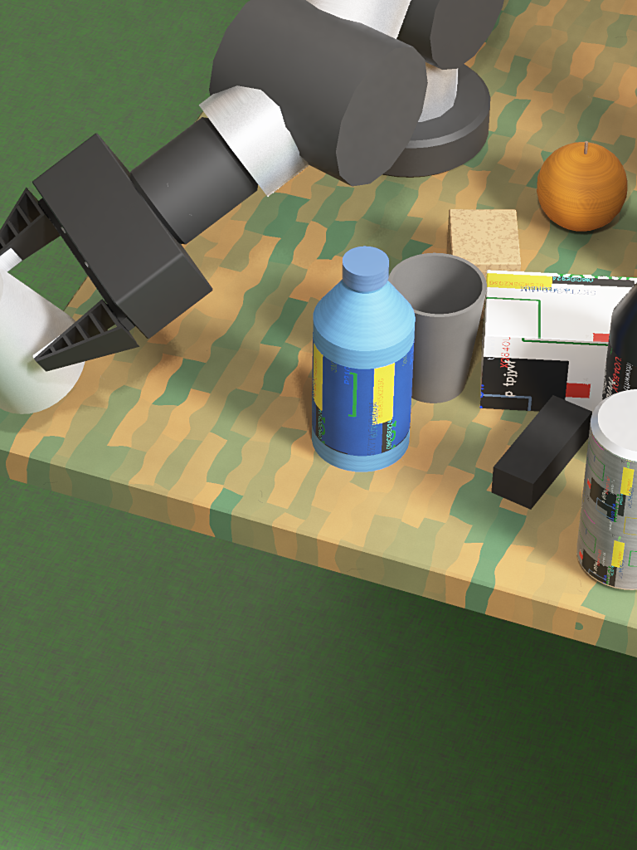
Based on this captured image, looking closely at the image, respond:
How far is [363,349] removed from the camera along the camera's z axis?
1706 millimetres

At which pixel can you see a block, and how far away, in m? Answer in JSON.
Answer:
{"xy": [541, 451], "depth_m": 1.762}

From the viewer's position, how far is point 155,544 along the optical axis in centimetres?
282.9

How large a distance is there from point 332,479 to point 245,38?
11.79 inches

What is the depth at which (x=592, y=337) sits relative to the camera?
178.0 centimetres

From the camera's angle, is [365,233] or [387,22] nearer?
[387,22]

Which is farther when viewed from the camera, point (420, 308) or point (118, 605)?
point (118, 605)

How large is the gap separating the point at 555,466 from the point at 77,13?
76.25 inches

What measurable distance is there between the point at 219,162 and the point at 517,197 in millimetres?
365

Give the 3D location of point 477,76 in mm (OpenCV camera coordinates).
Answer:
(123, -270, 2053)

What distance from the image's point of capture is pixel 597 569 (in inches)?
66.83

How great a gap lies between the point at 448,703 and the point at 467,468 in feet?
3.021

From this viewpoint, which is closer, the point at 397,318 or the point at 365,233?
the point at 397,318

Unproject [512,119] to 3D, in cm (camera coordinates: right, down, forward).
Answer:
(15.2, -23.9, 207.1)

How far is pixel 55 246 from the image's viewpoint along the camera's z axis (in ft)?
10.470

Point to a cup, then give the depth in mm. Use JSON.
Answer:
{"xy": [441, 320], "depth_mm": 1767}

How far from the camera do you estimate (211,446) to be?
1797mm

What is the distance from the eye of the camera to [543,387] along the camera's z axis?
1.810 metres

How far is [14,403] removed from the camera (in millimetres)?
1760
